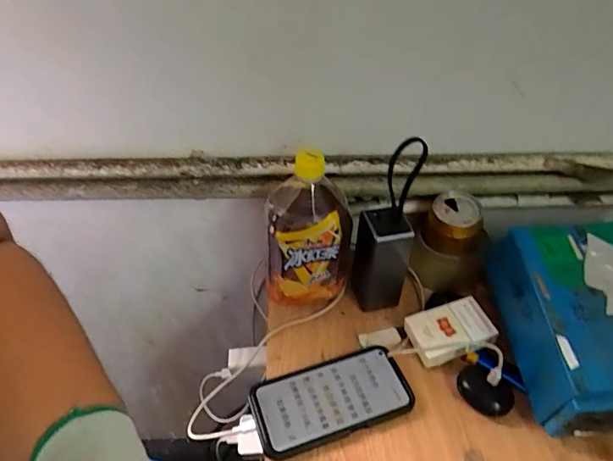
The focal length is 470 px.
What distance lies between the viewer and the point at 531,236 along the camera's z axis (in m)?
0.508

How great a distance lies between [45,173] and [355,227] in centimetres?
39.1

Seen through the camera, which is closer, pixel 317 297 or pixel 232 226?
pixel 317 297

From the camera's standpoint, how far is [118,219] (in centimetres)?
63.8

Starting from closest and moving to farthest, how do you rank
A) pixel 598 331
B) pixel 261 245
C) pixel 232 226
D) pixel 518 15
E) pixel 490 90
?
pixel 518 15 → pixel 598 331 → pixel 490 90 → pixel 232 226 → pixel 261 245

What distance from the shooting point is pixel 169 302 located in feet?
2.592

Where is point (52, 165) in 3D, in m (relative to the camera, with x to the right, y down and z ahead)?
(-0.297, -0.076, 0.552)

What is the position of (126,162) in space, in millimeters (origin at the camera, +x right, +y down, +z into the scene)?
(-211, -80, 554)

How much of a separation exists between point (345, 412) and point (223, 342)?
0.438 metres

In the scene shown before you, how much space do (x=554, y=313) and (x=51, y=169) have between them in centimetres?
56.9

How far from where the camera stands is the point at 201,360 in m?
0.920

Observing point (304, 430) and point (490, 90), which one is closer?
point (304, 430)

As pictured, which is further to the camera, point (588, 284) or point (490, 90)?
point (490, 90)

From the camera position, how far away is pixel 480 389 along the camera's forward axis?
1.646 ft

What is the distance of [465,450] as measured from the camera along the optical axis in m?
0.470

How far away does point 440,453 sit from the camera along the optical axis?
466 millimetres

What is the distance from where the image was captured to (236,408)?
595 millimetres

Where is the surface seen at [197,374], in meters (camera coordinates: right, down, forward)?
(-0.218, 0.290, 0.950)

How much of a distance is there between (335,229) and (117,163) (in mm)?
266

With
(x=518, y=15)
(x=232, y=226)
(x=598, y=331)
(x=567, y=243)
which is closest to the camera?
(x=518, y=15)

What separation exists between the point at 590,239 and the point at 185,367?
74.0 cm

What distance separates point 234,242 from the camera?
717 mm

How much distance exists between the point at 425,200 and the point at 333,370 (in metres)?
0.248
